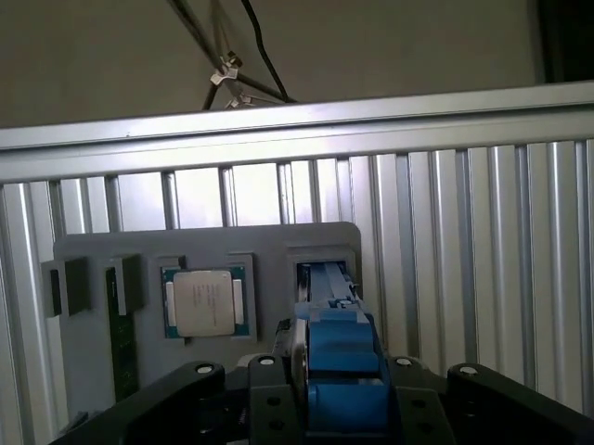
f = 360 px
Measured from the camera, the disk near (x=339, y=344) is 10.3 cm away.
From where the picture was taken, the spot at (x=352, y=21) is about 101.0 cm away.
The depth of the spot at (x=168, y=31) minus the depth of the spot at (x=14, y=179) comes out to 77.8 cm.
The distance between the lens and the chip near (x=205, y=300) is 22.9 cm.
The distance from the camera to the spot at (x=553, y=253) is 24.8 cm.
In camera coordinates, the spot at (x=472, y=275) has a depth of 24.9 cm.
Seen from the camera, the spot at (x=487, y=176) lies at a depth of 24.5 cm.
